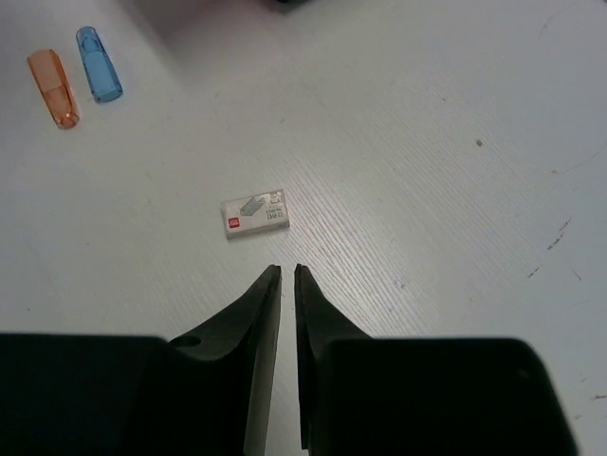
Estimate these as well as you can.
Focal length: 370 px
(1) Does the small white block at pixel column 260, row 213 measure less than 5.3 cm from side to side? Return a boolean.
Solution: True
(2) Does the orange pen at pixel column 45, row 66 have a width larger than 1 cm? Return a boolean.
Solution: True
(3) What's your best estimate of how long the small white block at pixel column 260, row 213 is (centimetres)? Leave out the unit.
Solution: 5.3
